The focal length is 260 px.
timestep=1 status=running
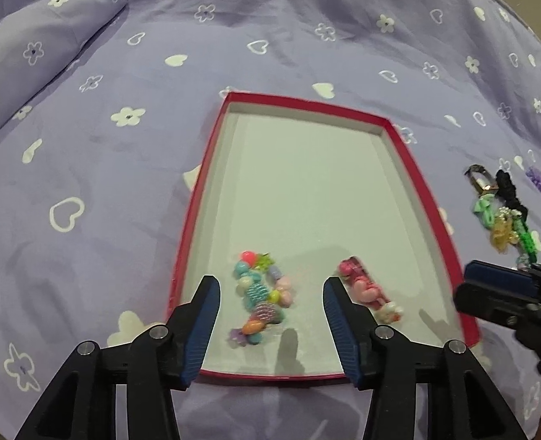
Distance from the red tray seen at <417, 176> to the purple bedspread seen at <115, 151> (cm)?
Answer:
The purple bedspread seen at <115, 151> and the red tray seen at <417, 176> are 32.0 cm apart.
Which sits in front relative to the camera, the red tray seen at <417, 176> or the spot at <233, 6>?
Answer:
Between the red tray seen at <417, 176> and the spot at <233, 6>, the one closer to the camera is the red tray seen at <417, 176>.
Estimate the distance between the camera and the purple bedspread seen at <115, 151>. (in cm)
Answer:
The purple bedspread seen at <115, 151> has a depth from the camera of 23.3 cm.
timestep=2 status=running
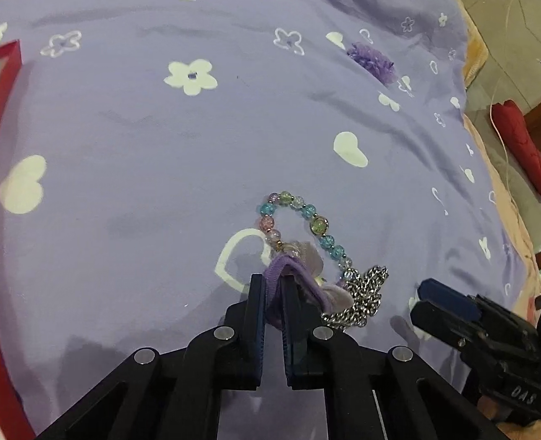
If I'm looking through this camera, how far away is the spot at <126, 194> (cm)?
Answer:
In this image, the depth of the spot at <126, 194> is roughly 12.2 cm.
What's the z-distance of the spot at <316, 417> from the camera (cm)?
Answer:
The photo places the spot at <316, 417> at a depth of 10.3 cm.
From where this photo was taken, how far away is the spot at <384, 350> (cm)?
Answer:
Relative to the camera, the spot at <384, 350> sits at a depth of 13.7 cm.
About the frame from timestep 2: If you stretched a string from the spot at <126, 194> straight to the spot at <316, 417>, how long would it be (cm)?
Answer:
Taking depth into account, the spot at <126, 194> and the spot at <316, 417> are 15.3 cm apart.
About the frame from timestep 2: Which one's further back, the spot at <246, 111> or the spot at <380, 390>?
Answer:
Comparing how far the spot at <246, 111> and the spot at <380, 390> are from the camera, the farther is the spot at <246, 111>.
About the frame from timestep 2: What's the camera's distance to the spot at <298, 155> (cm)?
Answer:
The spot at <298, 155> is at a depth of 18.5 cm.
